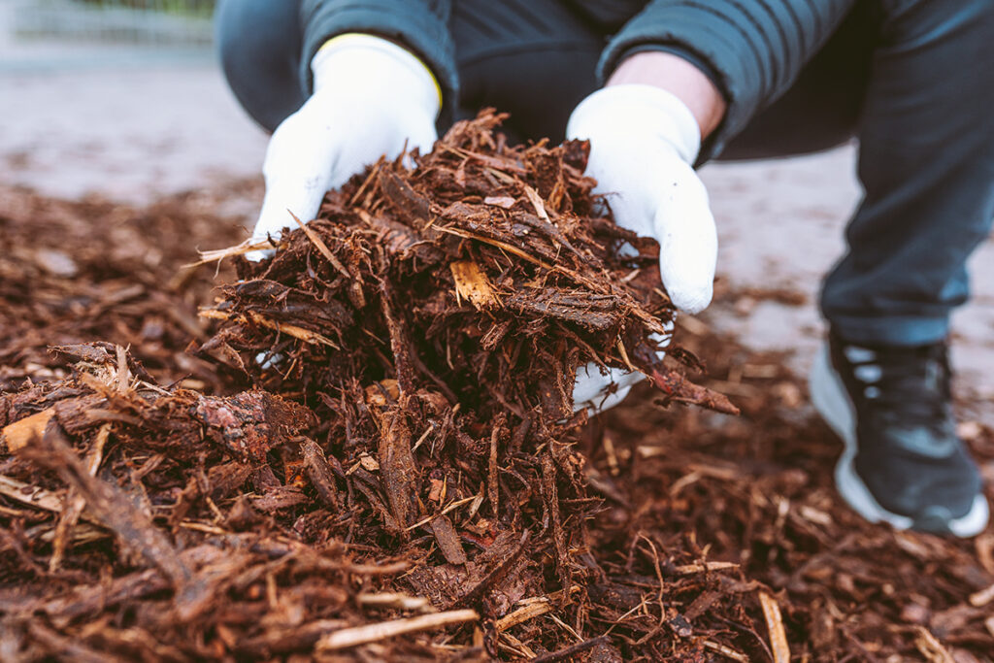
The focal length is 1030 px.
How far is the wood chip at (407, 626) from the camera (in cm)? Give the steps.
Edges: (315, 644), (473, 610)
Real size ~ 8.7 cm
Apparent size = sqrt((473 - 315)**2 + (644 - 610)**2) = 162 px
Depth = focal length * real size / apparent size = 1030 * 8.7 / 162 = 55.3 cm
